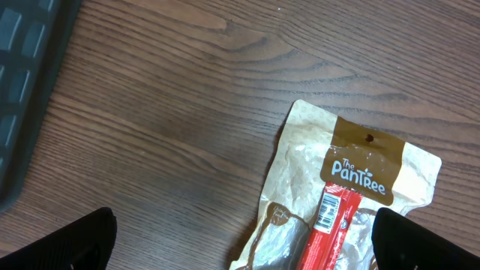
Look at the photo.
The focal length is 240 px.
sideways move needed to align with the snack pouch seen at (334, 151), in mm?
Right: 85 mm.
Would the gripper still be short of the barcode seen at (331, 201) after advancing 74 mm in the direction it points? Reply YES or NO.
YES.
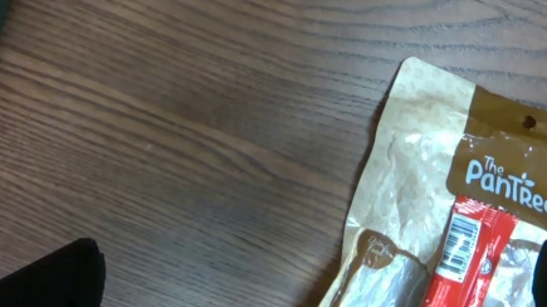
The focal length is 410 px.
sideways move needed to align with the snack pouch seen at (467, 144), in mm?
Right: 83 mm.
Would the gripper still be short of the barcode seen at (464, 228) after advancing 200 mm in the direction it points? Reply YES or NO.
NO.
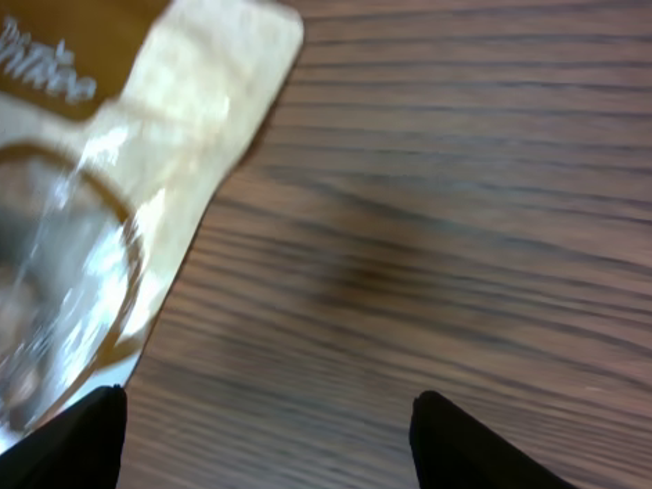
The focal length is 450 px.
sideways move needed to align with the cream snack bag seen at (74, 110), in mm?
Left: 69 mm.
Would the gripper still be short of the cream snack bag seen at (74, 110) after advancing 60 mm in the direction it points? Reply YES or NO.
YES.
